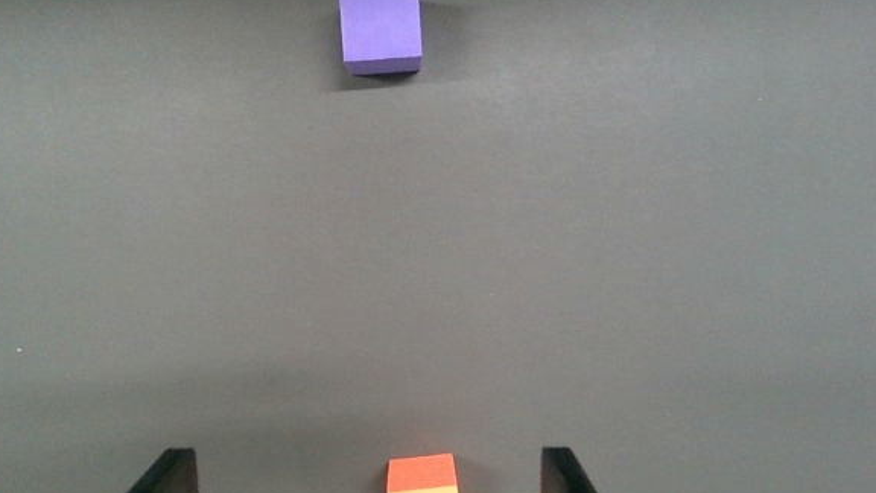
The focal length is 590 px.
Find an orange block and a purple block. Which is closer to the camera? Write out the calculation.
Orange block: at (420, 486), depth ≈ 50.9 cm
Purple block: at (380, 8), depth ≈ 45.6 cm
Comparison: 45.6 < 50.9
Answer: purple block
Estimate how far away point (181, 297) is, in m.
0.543
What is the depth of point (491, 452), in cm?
55.8
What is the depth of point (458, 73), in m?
0.513
